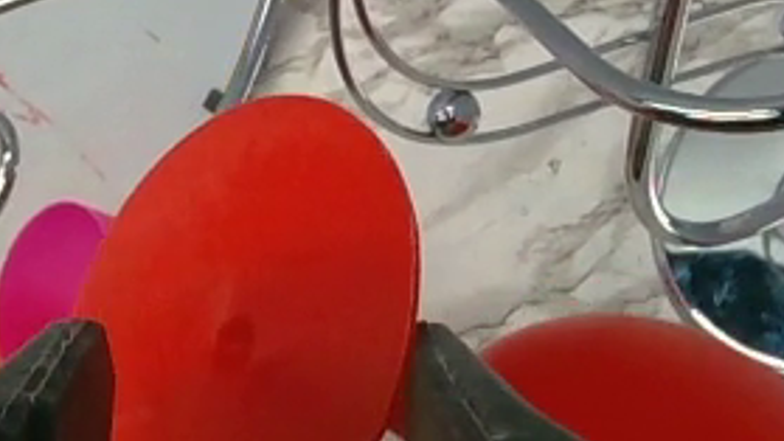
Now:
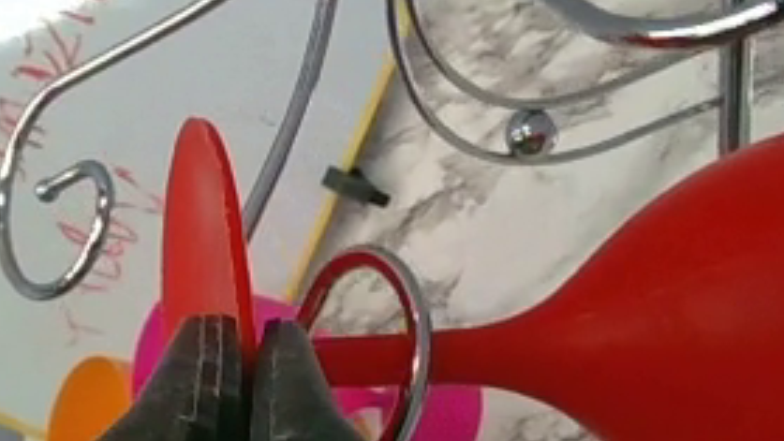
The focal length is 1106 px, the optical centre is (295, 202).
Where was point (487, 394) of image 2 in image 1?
hidden
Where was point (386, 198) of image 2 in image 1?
hidden
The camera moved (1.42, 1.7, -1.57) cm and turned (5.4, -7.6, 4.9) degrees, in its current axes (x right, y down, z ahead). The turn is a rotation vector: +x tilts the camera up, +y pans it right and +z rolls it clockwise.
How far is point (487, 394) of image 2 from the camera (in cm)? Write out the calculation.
In image 1: hidden, so can't triangulate
Depth by eye ~ 57.6 cm
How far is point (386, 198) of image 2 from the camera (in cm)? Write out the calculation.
In image 1: hidden, so can't triangulate
Depth by eye ~ 66.5 cm
